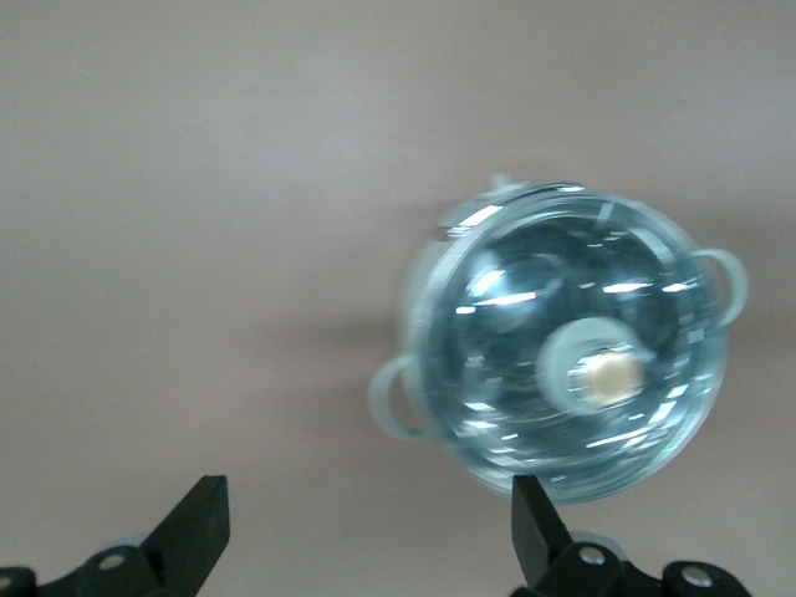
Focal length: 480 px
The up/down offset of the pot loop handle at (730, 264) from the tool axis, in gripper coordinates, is 7 centimetres up.
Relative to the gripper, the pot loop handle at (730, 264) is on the right.
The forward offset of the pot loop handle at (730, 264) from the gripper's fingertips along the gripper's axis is 26 centimetres.
